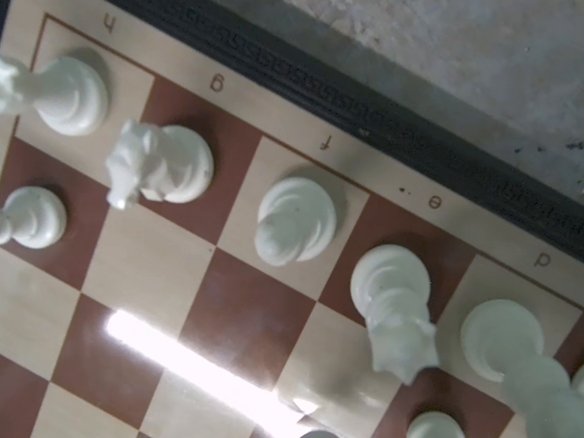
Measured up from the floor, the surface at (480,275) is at 15 mm.
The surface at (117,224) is 16 mm above the floor.
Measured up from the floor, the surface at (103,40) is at 16 mm.
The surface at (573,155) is 0 mm above the floor.
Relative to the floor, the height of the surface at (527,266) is 15 mm.
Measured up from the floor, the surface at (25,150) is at 16 mm.
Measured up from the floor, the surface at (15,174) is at 16 mm.
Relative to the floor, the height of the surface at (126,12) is 16 mm.
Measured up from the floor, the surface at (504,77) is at 0 mm.
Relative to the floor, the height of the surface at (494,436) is 15 mm.
